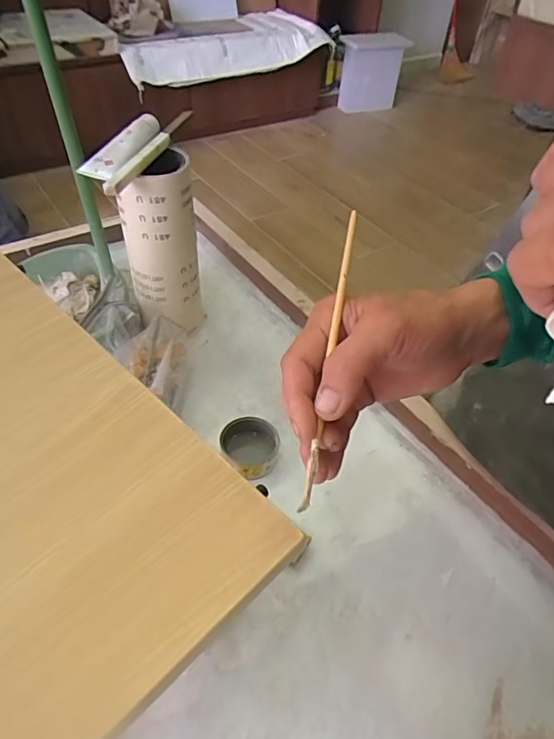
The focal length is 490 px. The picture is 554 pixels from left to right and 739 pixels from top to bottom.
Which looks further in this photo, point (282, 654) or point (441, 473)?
point (441, 473)

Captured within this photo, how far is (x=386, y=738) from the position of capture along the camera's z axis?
20.19 inches

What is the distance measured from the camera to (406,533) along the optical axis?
2.201 ft

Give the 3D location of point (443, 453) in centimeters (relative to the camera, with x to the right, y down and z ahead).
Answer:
(24.7, 12.4, 73.4)

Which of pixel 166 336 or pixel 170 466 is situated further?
pixel 166 336

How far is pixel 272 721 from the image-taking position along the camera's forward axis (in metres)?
0.516

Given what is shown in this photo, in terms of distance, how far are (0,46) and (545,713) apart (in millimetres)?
2184

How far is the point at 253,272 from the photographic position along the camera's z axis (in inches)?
40.06

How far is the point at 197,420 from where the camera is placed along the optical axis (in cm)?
76.5

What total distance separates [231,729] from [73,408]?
0.396 m

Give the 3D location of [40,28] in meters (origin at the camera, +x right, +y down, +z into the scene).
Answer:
(-0.262, -0.378, 0.547)

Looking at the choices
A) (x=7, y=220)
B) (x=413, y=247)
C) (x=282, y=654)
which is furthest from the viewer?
(x=413, y=247)

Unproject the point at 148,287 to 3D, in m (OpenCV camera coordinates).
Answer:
(-0.212, -0.135, 0.813)

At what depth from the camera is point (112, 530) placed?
0.896ft

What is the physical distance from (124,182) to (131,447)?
1.519ft

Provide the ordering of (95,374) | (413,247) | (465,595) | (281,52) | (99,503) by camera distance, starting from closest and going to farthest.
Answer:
(99,503)
(95,374)
(465,595)
(413,247)
(281,52)

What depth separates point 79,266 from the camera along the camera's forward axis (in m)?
0.967

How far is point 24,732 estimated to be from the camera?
0.698 feet

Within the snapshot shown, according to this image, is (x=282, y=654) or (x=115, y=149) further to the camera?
(x=115, y=149)

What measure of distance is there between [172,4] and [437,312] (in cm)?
243.8

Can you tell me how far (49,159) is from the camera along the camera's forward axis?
6.315 ft

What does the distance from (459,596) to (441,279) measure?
138.9 centimetres

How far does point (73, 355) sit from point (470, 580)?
54.6 cm
